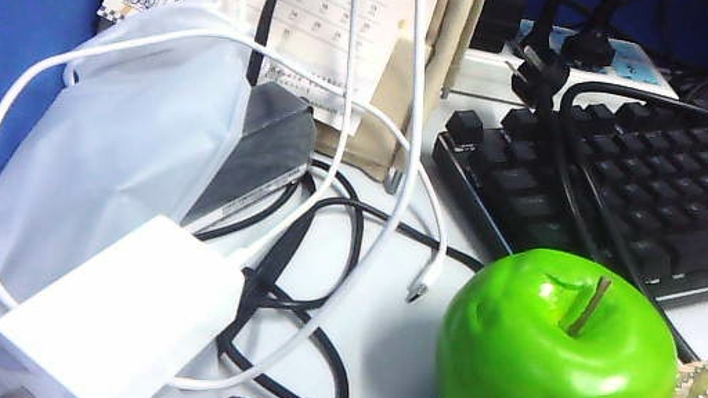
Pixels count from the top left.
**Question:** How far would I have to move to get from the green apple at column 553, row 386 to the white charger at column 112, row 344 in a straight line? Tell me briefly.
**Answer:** approx 136 mm

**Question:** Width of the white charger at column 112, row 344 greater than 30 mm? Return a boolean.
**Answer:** true

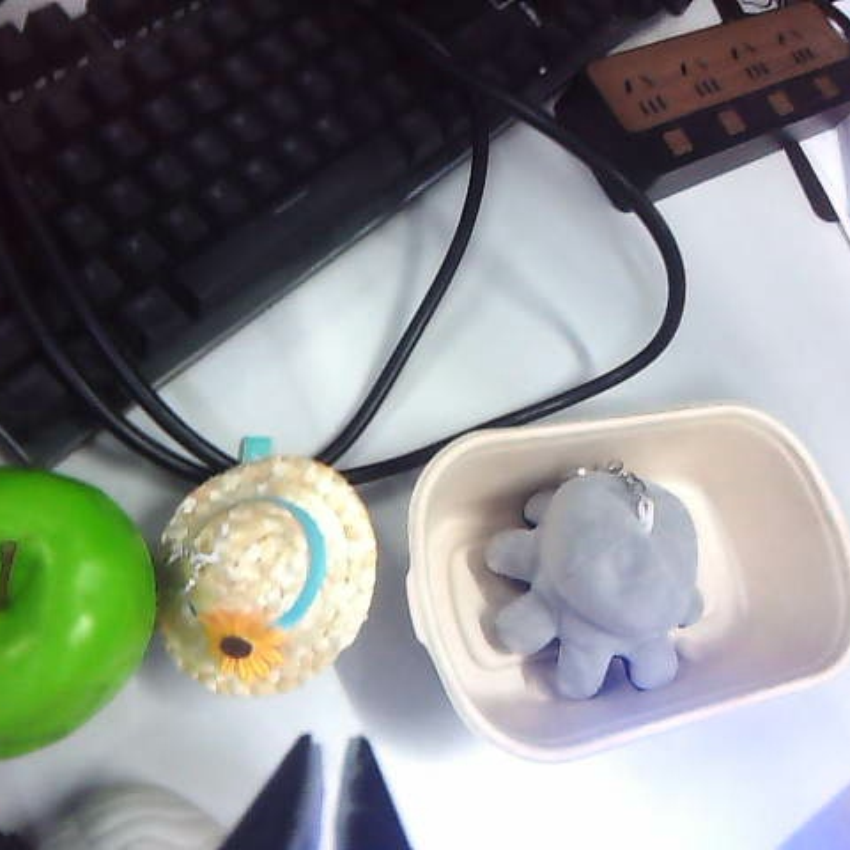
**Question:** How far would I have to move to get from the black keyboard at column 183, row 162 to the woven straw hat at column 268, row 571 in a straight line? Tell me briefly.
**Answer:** approx 163 mm

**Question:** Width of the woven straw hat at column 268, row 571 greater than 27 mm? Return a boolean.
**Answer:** true

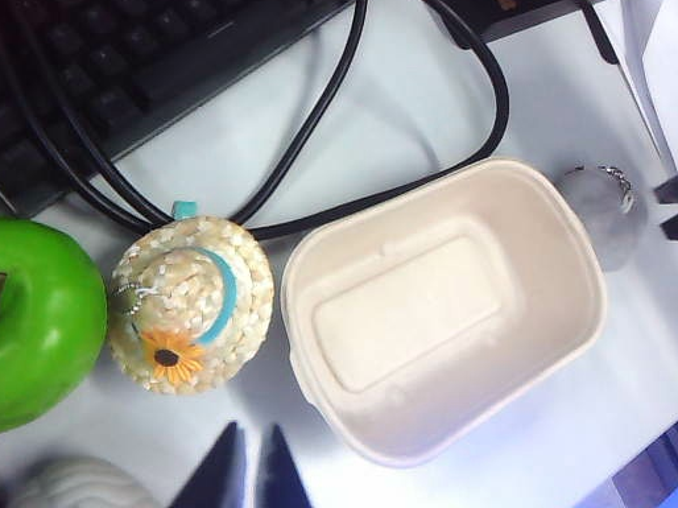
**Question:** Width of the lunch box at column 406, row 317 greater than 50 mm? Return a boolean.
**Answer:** true

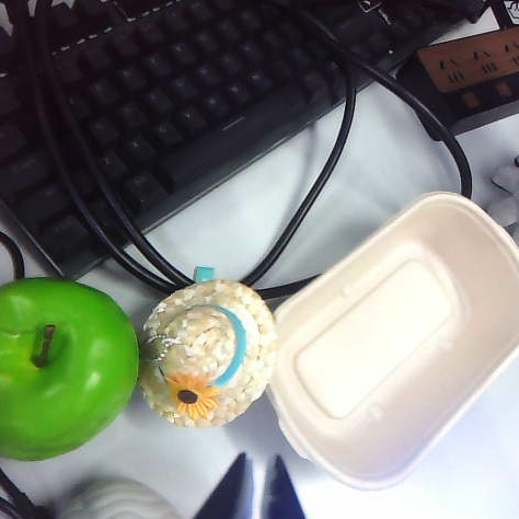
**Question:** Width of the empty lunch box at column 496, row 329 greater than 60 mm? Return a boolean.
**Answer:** true

